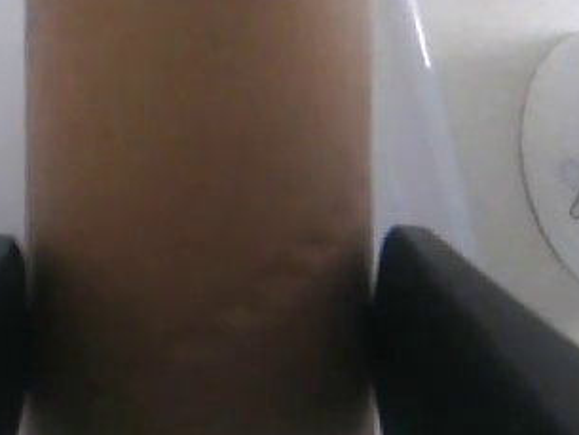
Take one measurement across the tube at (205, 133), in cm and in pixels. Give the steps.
Physical span ≈ 4.0 cm
Opposite edges: (28, 135), (370, 133)
Span in the image = √((370 - 28)² + (135 - 133)²) = 342 px
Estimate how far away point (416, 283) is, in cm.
10.1
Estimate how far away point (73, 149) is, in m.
0.103
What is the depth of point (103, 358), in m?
0.103
